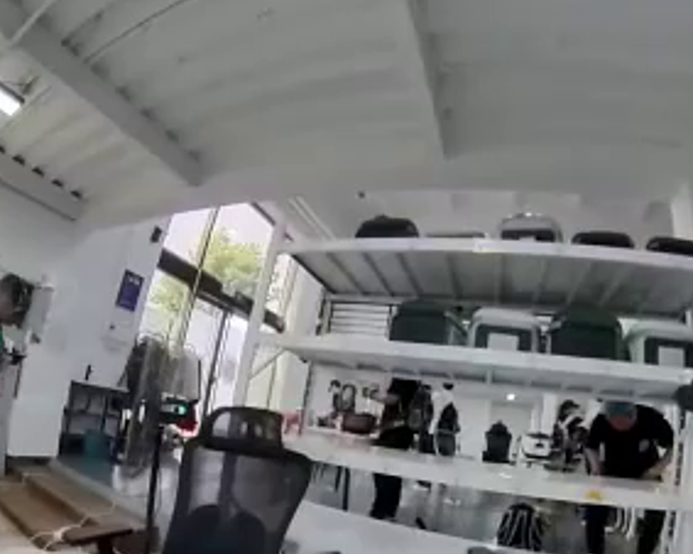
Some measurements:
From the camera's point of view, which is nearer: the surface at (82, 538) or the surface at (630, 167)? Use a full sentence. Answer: Comparing how far the surface at (82, 538) and the surface at (630, 167) are from the camera, the nearer is the surface at (82, 538).
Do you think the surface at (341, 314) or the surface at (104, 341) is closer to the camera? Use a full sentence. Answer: Out of the surface at (341, 314) and the surface at (104, 341), closest to the camera is the surface at (341, 314).
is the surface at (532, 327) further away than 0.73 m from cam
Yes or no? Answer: Yes.
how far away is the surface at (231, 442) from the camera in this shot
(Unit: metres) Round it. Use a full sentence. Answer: By my estimate, the surface at (231, 442) is 1.2 m from the camera.
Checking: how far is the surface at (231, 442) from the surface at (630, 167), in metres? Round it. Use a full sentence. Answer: The distance from the surface at (231, 442) to the surface at (630, 167) is 2.5 m.
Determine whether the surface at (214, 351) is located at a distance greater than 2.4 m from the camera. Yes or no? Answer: Yes.
